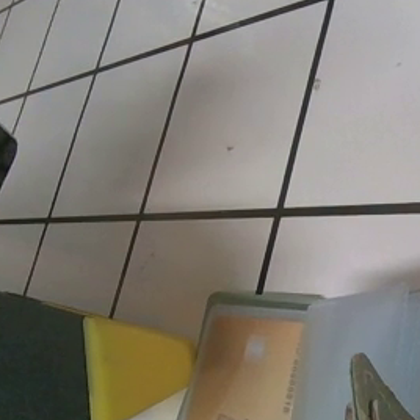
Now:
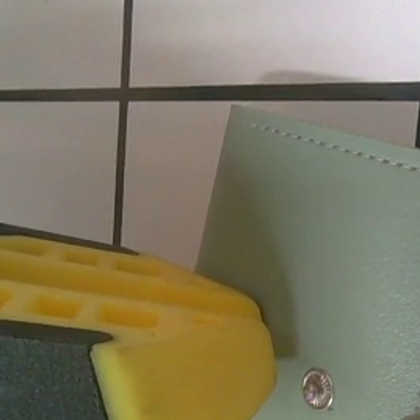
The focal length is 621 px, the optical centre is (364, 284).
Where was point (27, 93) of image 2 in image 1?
[200, 214]
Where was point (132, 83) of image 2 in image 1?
[287, 205]
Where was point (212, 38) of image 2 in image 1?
[353, 174]
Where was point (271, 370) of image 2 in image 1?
moved
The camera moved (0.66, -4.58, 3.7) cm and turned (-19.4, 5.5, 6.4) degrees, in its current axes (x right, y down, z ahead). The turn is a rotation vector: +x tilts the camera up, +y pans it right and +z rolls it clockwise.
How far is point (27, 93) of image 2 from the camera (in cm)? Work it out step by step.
Same point in image 1: (200, 214)
Lens distortion: small
Corrected for the turn = (200, 214) rotated by (19.4, -5.5, -6.4) degrees = (93, 3)
Parallax in y = 3 - 93 = -90 px
Pixels from centre = 3 - 284 = -281 px
Depth = (focal length · move down - pixels from centre · move ahead) / parallax = (621 · (-4.58) - (-281) · 3.7) / (-90) = (-2844.18 - (-1039.7)) / (-90) = -1804.48 / (-90) = 20.0 cm
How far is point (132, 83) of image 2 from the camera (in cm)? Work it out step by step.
Same point in image 1: (287, 205)
Lens distortion: small
Corrected for the turn = (287, 205) rotated by (19.4, -5.5, -6.4) degrees = (191, -17)
Parallax in y = -17 - 83 = -100 px
Pixels from centre = -17 - 284 = -301 px
Depth = (focal length · move down - pixels from centre · move ahead) / parallax = (621 · (-4.58) - (-301) · 3.7) / (-100) = (-2844.18 - (-1113.7)) / (-100) = -1730.48 / (-100) = 17.3 cm
